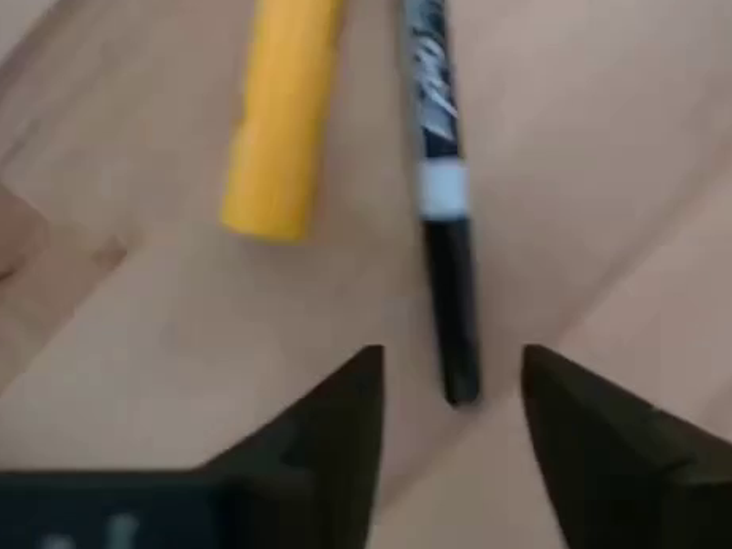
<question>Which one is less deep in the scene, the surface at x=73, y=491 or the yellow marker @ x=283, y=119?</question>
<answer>The surface at x=73, y=491</answer>
